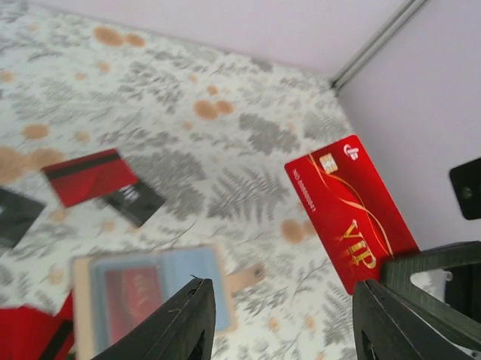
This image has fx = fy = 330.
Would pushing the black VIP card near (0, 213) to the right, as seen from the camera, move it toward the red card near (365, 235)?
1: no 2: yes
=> 2
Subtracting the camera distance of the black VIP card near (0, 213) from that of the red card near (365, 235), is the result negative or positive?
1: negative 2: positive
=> 1
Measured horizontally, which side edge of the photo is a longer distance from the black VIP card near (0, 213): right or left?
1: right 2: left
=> 1
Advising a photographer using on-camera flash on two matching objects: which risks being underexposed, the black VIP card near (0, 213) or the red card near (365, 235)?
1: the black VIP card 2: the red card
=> 1
